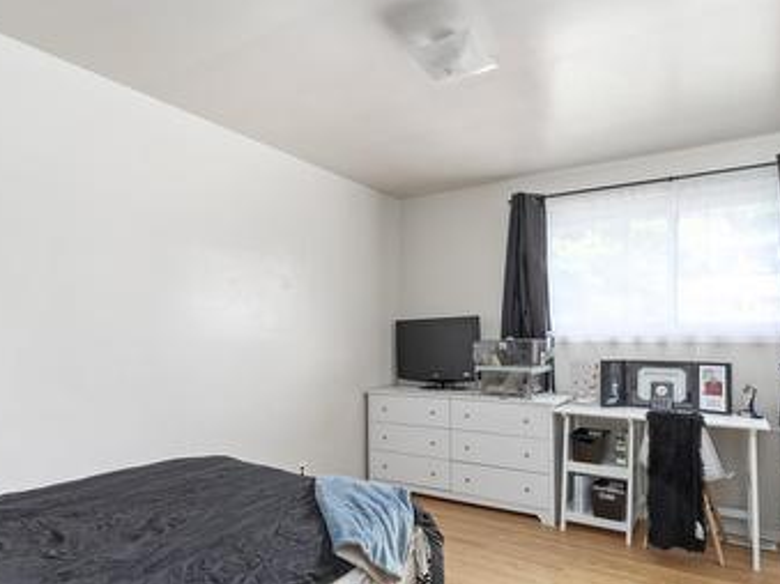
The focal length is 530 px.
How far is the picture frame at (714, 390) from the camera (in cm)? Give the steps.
Endpoints: (714, 362), (714, 413)
Physical size ≈ 31.6 cm
Size in the image = 413 - 362 = 51 px
Distance from the camera = focal length × physical size / size in the image = 530 × 31.6 / 51 = 328.4 cm
